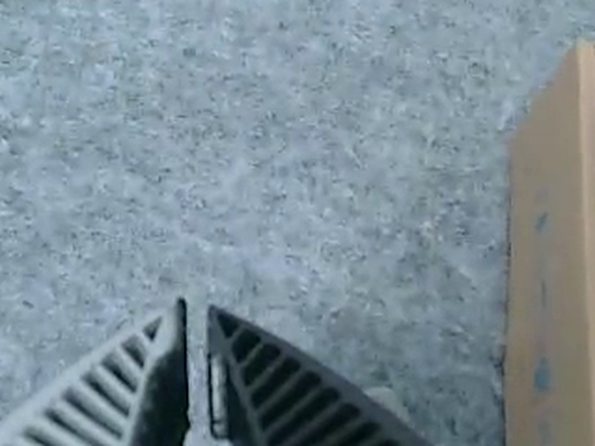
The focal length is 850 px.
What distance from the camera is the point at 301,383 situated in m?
0.113

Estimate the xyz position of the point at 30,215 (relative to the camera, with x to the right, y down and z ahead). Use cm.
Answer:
(-7.3, -0.2, 23.1)

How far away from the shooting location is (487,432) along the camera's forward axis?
23.5cm

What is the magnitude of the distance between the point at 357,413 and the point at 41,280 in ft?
0.458

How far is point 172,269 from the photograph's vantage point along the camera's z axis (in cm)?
23.3

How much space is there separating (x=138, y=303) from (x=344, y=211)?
0.222ft

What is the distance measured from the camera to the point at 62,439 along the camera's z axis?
99mm

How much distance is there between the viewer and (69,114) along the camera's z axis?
9.80 inches

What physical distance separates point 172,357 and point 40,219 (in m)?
0.123

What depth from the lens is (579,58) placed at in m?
0.221

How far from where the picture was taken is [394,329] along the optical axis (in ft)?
0.794

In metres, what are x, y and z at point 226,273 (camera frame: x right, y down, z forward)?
(-0.020, 0.014, 0.238)

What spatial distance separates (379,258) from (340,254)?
0.039ft

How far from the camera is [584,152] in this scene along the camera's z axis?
0.203m
